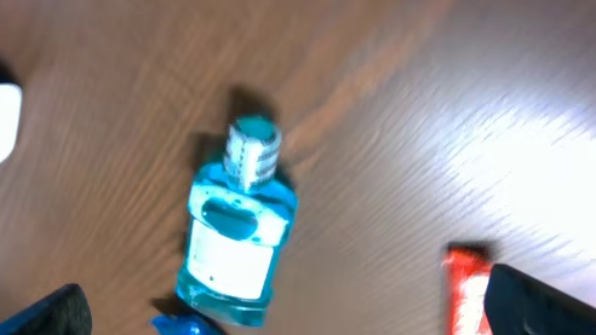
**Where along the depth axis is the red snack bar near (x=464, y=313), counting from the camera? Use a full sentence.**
The red snack bar near (x=464, y=313) lies at roughly 27.5cm from the camera.

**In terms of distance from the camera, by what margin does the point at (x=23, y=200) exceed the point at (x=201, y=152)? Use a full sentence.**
The point at (x=23, y=200) is farther from the camera than the point at (x=201, y=152) by 8.4cm.

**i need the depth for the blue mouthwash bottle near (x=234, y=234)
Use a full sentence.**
The estimated depth of the blue mouthwash bottle near (x=234, y=234) from the camera is 25.8cm.

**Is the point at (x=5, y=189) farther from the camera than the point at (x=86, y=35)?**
yep

